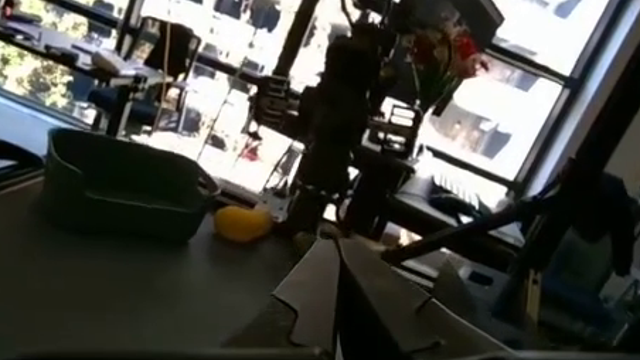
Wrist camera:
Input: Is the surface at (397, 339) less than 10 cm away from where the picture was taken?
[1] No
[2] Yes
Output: 2
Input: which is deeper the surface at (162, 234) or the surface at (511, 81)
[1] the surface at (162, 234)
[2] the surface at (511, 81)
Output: 2
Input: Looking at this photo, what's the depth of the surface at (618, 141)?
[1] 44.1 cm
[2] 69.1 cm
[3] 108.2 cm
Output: 2
